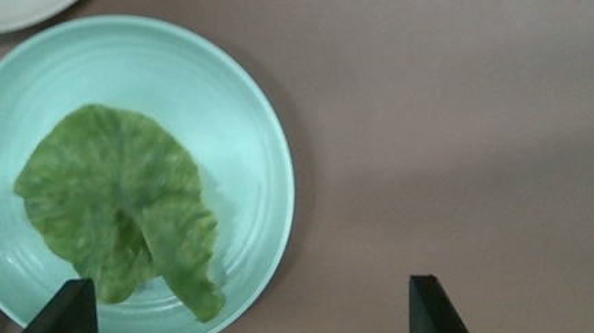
the lettuce located at (117, 219) left/right from fingers: Left by 3 inches
end effector to the lettuce located at (117, 219) axial: 5 inches
